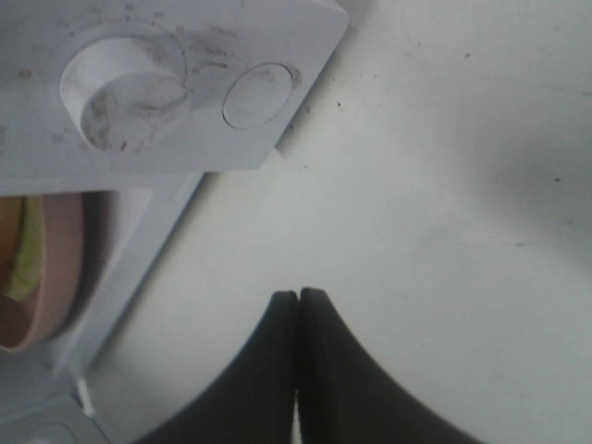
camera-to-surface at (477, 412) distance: 20cm
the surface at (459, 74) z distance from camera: 19cm
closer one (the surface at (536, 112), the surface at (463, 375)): the surface at (536, 112)
